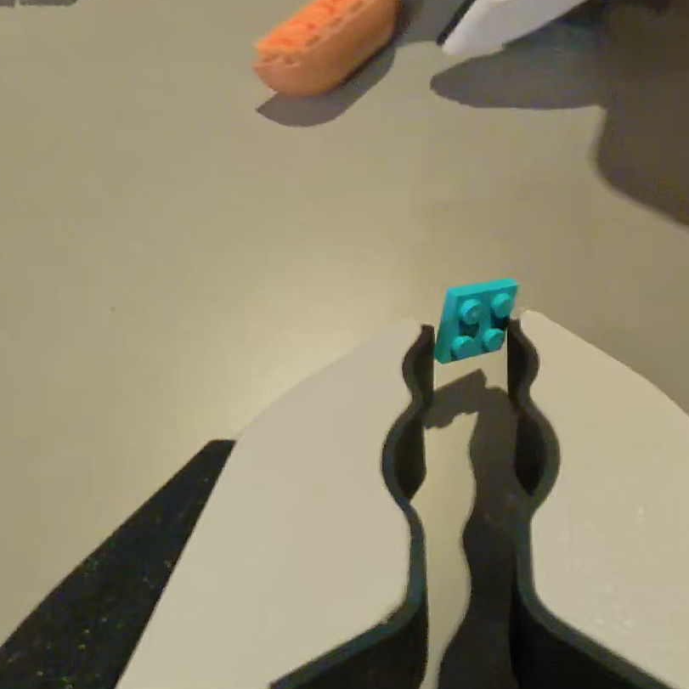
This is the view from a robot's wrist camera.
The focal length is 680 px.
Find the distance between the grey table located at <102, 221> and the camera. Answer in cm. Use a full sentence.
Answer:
The grey table located at <102, 221> appears at a camera distance of 18 centimetres.
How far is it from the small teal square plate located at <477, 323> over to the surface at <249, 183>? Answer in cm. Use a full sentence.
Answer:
In the real scene, the small teal square plate located at <477, 323> and the surface at <249, 183> are separated by 8 centimetres, point to point.
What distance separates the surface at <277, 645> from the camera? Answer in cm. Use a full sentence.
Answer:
Along the camera's viewing axis, the surface at <277, 645> is 7 centimetres out.
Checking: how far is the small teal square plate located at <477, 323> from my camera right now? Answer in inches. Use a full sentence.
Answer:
The depth of the small teal square plate located at <477, 323> is 5 inches.
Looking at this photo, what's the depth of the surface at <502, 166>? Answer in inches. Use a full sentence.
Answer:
The surface at <502, 166> sits 7 inches from the camera.
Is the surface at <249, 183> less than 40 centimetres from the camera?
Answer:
Yep.
